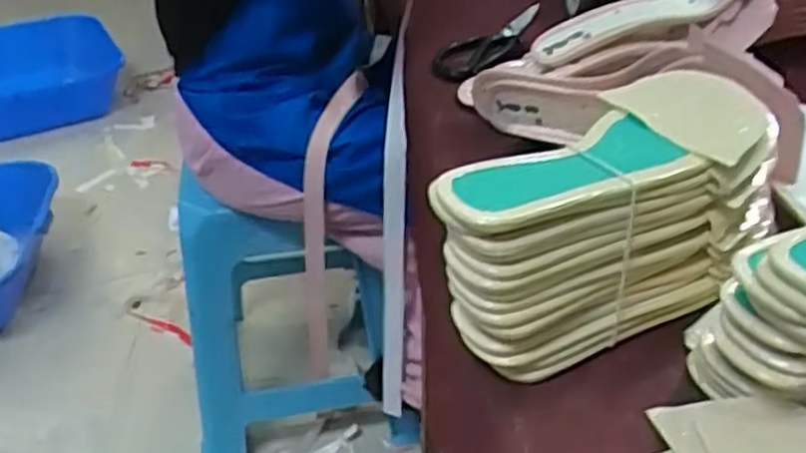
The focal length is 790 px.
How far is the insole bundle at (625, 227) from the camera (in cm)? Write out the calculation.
Opposite edges: (447, 284), (778, 135)
True span ≈ 22.2 cm
Span in the image = √((778 − 447)² + (284 − 135)²) = 363 px
Distance from the camera = focal length × true span ÷ span in the image = 790 × 22.2 ÷ 363 = 48.3 cm
